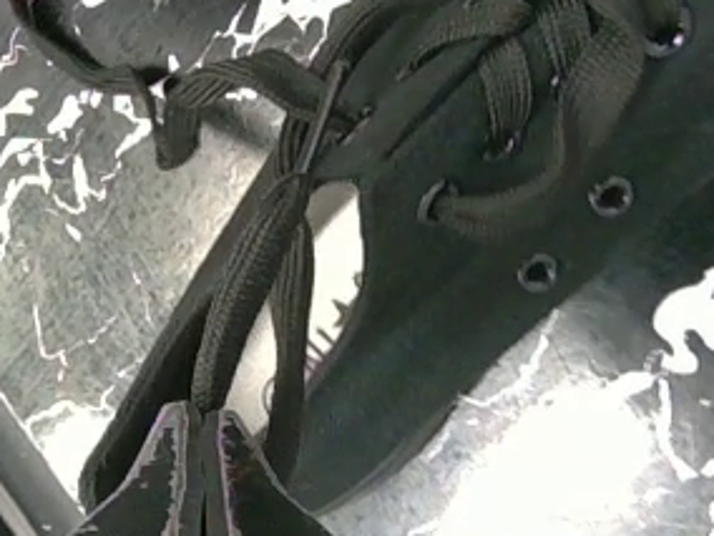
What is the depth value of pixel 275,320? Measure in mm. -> Roughly 163 mm
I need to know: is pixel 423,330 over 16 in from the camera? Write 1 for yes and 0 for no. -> 0
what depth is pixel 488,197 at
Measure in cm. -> Roughly 17.5 cm
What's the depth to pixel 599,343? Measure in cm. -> Roughly 23.6 cm
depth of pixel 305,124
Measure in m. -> Roughly 0.178 m
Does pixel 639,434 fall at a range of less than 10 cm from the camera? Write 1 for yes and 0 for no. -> 0
